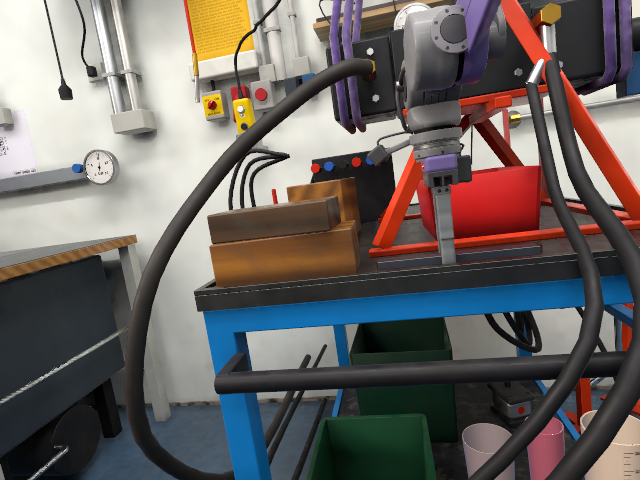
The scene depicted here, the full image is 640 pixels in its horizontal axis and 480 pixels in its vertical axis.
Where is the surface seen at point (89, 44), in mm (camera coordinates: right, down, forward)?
(-1076, -912, 1886)

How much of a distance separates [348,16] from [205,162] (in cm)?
124.6

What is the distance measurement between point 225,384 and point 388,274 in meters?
0.263

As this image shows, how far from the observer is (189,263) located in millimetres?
1984

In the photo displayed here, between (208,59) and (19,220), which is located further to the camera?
(19,220)

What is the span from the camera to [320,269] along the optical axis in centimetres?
59.5

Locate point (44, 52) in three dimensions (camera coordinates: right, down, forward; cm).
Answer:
(-131.7, -89.6, 193.2)

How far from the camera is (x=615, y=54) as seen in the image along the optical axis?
0.720 m

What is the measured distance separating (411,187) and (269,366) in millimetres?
1545

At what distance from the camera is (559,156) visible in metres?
1.621

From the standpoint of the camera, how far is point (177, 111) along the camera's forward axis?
186.6 cm

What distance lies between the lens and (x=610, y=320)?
169.1 centimetres

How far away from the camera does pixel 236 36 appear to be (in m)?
1.760

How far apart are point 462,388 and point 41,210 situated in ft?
7.091

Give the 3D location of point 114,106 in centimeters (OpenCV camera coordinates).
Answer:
(-92.7, -60.2, 182.3)

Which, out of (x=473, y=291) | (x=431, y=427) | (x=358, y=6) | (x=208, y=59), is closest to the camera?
(x=473, y=291)

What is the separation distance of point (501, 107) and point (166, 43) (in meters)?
1.627

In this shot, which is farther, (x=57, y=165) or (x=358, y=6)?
(x=57, y=165)

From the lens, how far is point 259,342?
6.525 feet

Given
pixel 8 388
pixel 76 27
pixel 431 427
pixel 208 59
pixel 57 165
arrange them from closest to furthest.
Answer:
1. pixel 431 427
2. pixel 8 388
3. pixel 208 59
4. pixel 76 27
5. pixel 57 165

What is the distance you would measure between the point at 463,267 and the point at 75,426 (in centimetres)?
178.1

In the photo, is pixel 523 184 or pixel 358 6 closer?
pixel 523 184

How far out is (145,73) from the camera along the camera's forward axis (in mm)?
1863
